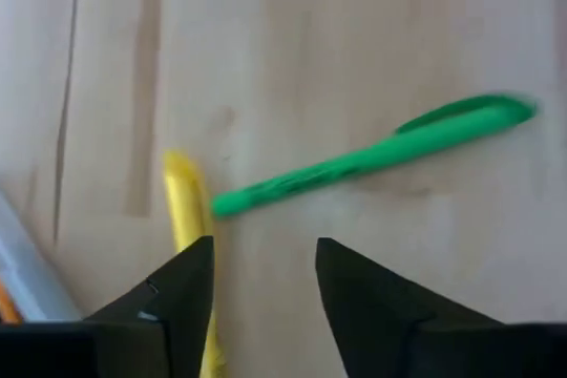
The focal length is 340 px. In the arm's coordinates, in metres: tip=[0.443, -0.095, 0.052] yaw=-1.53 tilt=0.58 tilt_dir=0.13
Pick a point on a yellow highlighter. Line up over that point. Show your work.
Yellow highlighter: at (184, 182)
Spot straight below the gripper: (264, 256)
Error right in the image: about -0.033 m
Error up in the image: about 0.031 m
Image right, in the arm's axes = (cos(yaw), sin(yaw)) = (cos(-1.53), sin(-1.53)) = (0.041, -0.999)
Image up, in the arm's axes = (-sin(yaw), cos(yaw)) = (0.999, 0.041)
Move = error right * image right + error up * image up = -0.033 * (0.041, -0.999) + 0.031 * (0.999, 0.041) = (0.030, 0.034) m
New position = tip + move = (0.443, -0.095) + (0.030, 0.034) = (0.473, -0.061) m
Distance to move = sqrt(0.030^2 + 0.034^2) = 0.045 m
Lined up already (within 0.02 m)? 0.045 >= 0.02, so no
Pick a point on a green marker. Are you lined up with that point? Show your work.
Green marker: at (476, 117)
Spot straight below the gripper: (264, 256)
Error right in the image: about 0.086 m
Error up in the image: about 0.055 m
Image right, in the arm's axes = (cos(yaw), sin(yaw)) = (cos(-1.53), sin(-1.53)) = (0.041, -0.999)
Image up, in the arm's axes = (-sin(yaw), cos(yaw)) = (0.999, 0.041)
Move = error right * image right + error up * image up = 0.086 * (0.041, -0.999) + 0.055 * (0.999, 0.041) = (0.058, -0.084) m
New position = tip + move = (0.443, -0.095) + (0.058, -0.084) = (0.501, -0.179) m
Distance to move = sqrt(0.058^2 + (-0.084)^2) = 0.102 m
Lined up (within 0.02 m)? 0.102 >= 0.02, so no
